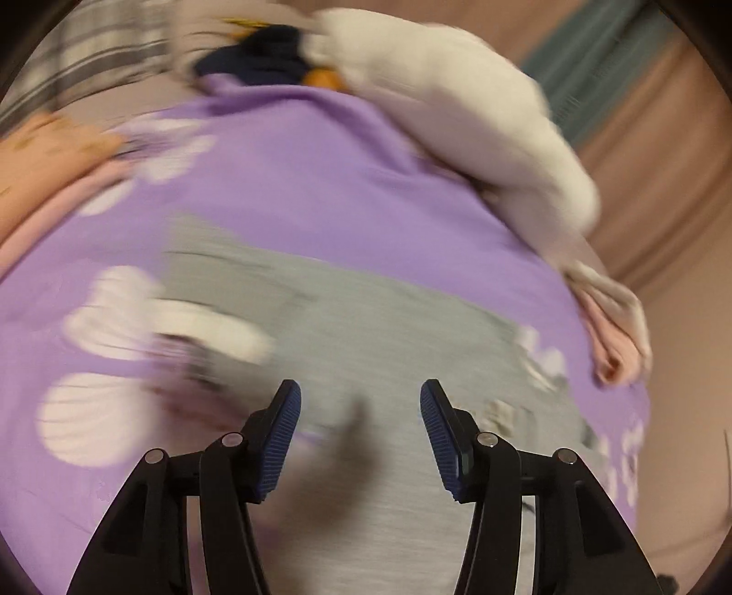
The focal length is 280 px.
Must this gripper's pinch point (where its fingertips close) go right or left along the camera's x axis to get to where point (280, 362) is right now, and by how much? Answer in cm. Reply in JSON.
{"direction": "left", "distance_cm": 5.8}

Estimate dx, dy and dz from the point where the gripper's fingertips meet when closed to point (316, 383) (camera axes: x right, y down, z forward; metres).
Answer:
(-0.033, 0.013, 0.059)

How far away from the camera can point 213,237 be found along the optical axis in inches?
8.11

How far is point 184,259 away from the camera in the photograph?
0.599 ft

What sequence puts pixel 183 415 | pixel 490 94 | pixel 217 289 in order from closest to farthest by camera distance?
1. pixel 183 415
2. pixel 217 289
3. pixel 490 94

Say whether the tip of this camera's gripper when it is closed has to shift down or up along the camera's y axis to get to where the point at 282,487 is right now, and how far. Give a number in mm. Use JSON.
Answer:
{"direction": "down", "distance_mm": 67}

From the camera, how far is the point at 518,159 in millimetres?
274

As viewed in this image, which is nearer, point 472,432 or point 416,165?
point 472,432

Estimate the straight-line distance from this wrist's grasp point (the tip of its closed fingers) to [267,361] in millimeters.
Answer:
82

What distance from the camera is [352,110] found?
0.944 ft

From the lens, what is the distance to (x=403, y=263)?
0.302 metres

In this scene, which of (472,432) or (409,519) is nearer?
(472,432)

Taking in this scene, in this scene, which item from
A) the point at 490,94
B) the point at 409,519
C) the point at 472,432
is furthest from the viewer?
the point at 490,94

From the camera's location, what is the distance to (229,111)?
27.5cm

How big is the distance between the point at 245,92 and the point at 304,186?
18.1 centimetres

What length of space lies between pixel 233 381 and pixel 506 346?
1.010 feet

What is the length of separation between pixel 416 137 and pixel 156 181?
32.0 cm

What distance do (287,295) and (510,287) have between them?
30.6cm

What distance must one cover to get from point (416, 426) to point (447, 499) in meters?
0.066

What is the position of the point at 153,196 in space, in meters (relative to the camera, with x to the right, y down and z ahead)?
(-0.194, -0.108, 0.188)

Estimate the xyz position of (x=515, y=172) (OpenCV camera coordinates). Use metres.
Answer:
(0.194, -0.182, 0.294)

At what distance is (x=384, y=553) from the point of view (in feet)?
0.431

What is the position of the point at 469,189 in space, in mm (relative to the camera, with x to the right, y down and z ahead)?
(148, -178, 354)

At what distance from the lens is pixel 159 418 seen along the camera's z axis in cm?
12.3

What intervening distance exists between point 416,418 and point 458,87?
0.346 meters

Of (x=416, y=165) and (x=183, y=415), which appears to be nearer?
(x=183, y=415)

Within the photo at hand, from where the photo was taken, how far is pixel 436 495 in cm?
17.4
